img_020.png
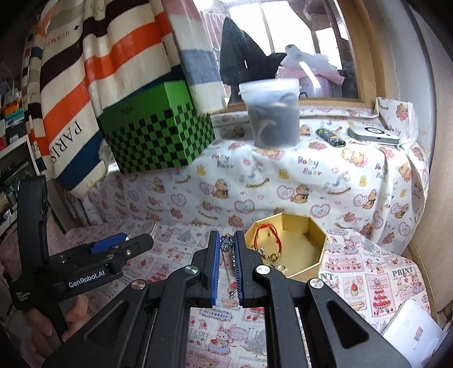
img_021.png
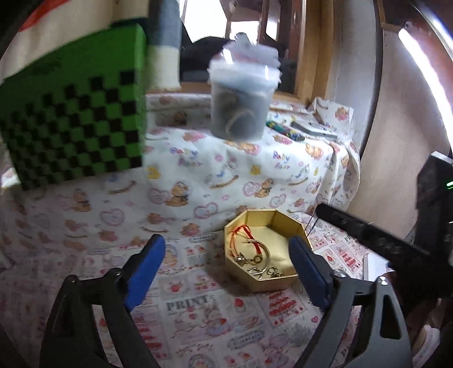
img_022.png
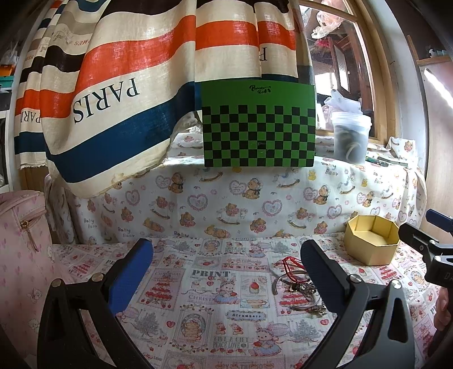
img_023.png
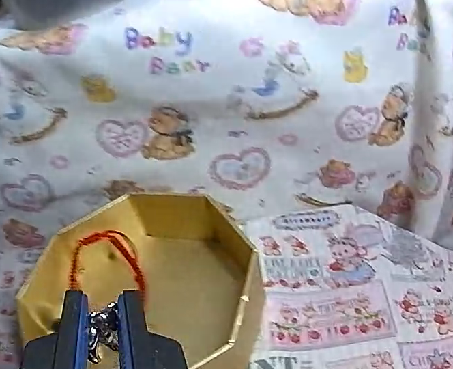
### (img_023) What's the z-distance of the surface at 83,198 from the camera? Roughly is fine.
around 246 mm

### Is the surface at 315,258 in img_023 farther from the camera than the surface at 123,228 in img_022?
nope

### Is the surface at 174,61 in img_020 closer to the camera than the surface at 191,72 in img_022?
nope

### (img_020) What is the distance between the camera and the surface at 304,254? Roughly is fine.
around 232 mm

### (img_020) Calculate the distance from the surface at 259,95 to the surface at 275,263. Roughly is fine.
around 241 mm

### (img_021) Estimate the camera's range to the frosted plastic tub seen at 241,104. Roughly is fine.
around 191 mm

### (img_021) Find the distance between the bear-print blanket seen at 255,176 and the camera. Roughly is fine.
around 239 mm

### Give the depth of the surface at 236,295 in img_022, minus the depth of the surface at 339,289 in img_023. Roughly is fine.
-40 mm

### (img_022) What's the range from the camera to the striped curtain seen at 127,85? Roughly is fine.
around 212 mm

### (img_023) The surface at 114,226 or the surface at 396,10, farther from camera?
the surface at 114,226

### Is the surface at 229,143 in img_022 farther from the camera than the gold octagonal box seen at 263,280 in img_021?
yep

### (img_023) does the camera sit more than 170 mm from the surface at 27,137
yep

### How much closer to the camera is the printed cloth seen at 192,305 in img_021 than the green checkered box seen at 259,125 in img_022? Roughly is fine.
60 mm

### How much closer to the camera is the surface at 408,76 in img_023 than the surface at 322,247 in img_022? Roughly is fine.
53 mm

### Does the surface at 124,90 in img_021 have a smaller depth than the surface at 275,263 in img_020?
yep

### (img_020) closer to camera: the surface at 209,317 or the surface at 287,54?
the surface at 209,317

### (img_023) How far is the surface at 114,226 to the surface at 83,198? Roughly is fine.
around 27 mm

